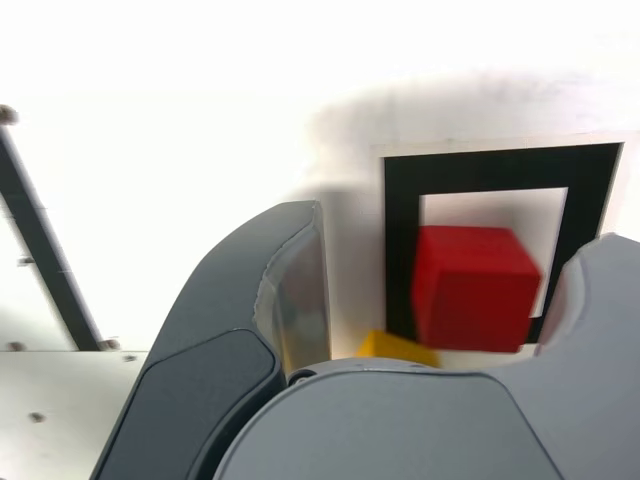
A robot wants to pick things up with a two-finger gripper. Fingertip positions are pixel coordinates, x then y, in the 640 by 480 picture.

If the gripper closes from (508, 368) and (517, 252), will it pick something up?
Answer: No

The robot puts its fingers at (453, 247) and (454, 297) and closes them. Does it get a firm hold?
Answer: No

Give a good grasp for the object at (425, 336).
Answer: [[393, 329], [555, 216]]

